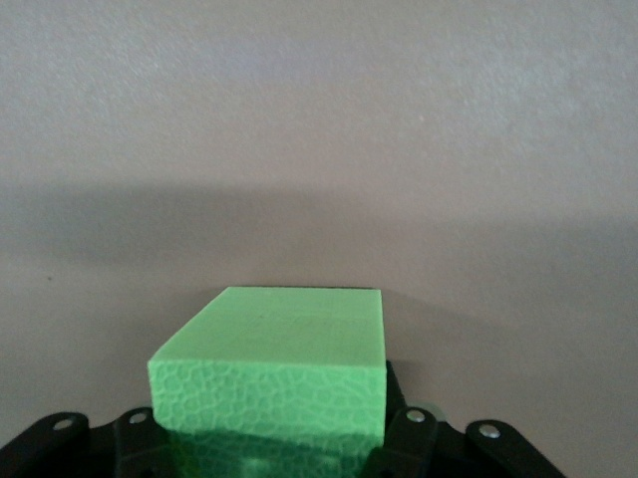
range to the spot at [431, 24] ... 13cm
3D distance between the spot at [225, 159] and the spot at [357, 116] ... 5cm
camera range to the spot at [357, 116] ... 14cm
far object the spot at [288, 448] vs the spot at [372, 189] ... the spot at [372, 189]
the spot at [225, 422] distance to camera ... 10cm
